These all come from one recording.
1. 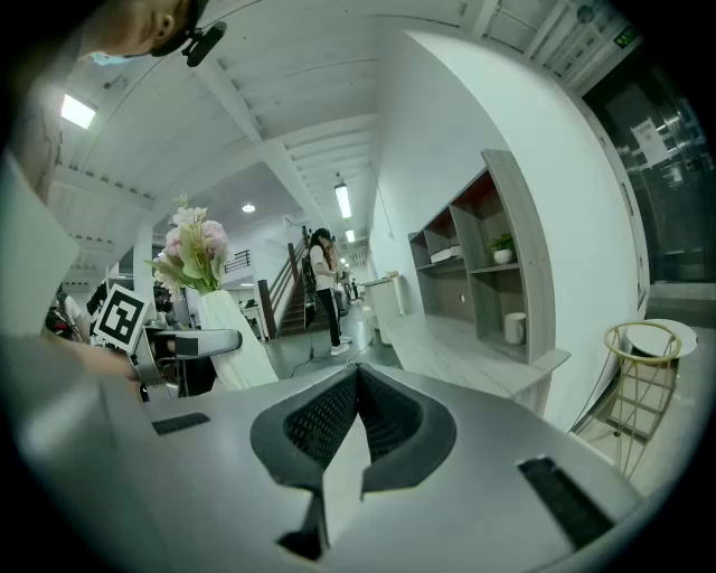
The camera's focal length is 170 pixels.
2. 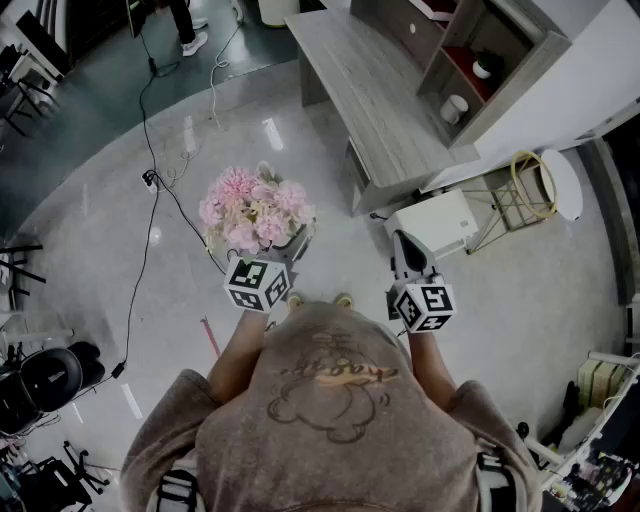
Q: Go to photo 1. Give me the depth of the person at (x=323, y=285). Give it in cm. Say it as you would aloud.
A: One hundred ninety-six centimetres
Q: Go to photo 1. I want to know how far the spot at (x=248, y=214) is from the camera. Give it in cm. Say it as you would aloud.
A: Three hundred eleven centimetres
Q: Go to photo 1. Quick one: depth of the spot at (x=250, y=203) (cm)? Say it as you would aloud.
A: Two hundred seventy-nine centimetres
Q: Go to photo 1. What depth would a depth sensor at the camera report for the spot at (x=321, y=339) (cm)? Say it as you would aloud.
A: Two hundred fifty-eight centimetres
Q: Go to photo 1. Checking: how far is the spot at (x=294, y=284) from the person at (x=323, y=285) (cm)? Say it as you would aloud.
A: One hundred eighty-eight centimetres
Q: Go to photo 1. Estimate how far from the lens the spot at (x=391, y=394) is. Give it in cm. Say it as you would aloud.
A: Eight centimetres
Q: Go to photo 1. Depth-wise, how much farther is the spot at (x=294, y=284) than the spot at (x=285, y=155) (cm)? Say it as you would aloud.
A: One hundred eighty-three centimetres
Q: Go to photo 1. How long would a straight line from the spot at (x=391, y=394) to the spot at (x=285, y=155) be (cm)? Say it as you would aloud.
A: Two hundred fifty-three centimetres
